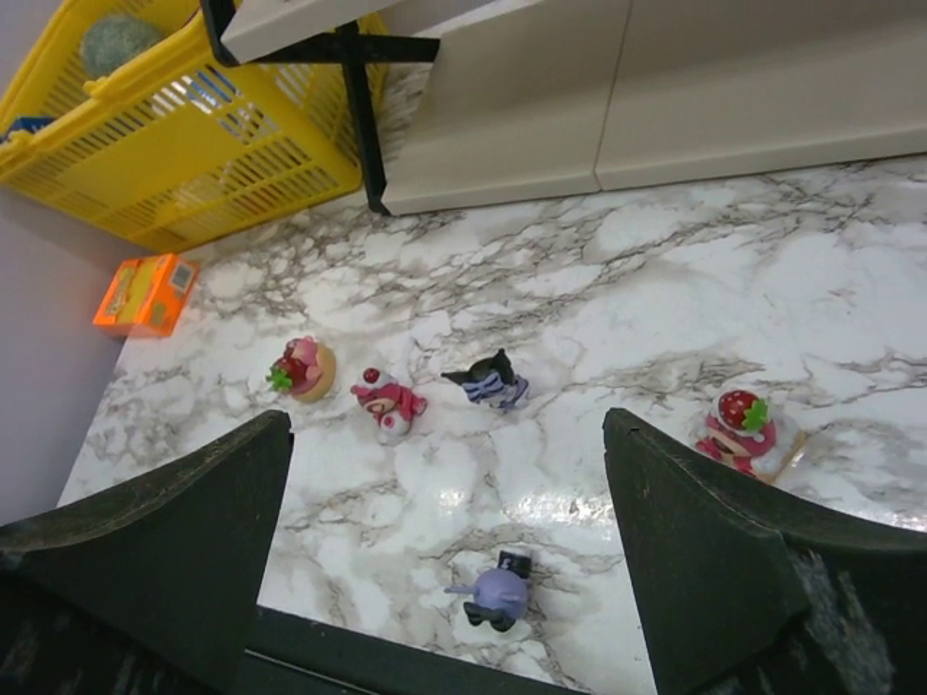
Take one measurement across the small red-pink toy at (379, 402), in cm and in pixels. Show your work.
Real size: about 5.6 cm
Endpoints: (357, 385), (410, 425)
Apparent size = sqrt((410 - 357)^2 + (425 - 385)^2) = 66 px
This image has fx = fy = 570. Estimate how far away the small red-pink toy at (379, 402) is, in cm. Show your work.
Distance from the camera = focal length * real size / apparent size = 570 * 5.6 / 66 = 48.4 cm
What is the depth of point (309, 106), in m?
0.581
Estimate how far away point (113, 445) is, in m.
0.711
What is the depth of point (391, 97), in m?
0.709
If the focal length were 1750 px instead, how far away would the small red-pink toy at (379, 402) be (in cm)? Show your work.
Distance from the camera = focal length * real size / apparent size = 1750 * 5.6 / 66 = 148.5 cm
